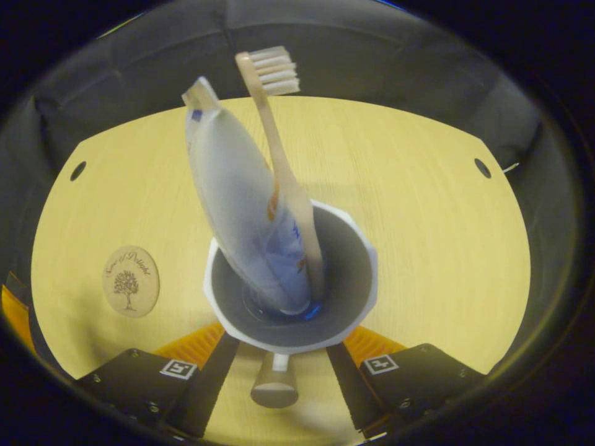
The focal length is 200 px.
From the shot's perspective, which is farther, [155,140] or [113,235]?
[155,140]

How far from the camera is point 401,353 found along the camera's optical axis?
0.216 feet

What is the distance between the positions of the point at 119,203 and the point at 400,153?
1.351 ft

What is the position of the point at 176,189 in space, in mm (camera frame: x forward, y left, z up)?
(208, 146, 48)

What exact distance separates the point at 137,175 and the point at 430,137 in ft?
1.650

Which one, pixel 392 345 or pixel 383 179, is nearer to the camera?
pixel 392 345

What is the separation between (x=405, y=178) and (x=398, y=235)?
9.6 centimetres

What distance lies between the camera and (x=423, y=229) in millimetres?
205

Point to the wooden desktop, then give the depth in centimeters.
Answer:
[425,217], 21.2 centimeters

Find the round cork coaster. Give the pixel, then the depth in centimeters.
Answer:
(131, 282), 15.4 centimeters

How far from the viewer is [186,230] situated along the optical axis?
0.189m

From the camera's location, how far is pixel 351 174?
0.228 metres

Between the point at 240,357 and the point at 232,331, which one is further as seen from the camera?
the point at 240,357

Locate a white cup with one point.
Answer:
(289,328)

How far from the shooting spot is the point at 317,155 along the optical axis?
0.237 metres

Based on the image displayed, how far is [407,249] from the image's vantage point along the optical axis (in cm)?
19.5

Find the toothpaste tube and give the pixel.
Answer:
[236, 204]

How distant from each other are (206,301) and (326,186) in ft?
0.606

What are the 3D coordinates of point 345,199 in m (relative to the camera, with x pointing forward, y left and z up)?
(0.213, -0.053, 0.030)

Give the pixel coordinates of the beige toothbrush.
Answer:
(279, 155)

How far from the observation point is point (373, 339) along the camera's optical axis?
0.096 m

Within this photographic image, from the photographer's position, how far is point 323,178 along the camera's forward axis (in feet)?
0.730
